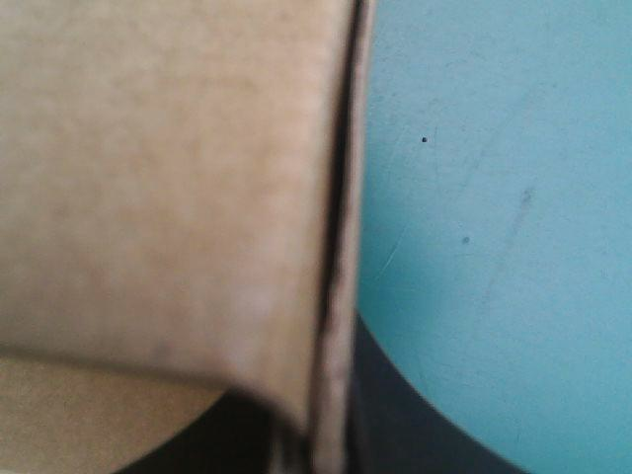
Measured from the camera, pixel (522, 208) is 25.8 centimetres away.
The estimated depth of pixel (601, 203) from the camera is 25.3 centimetres.
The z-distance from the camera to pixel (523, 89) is 26.0 centimetres.
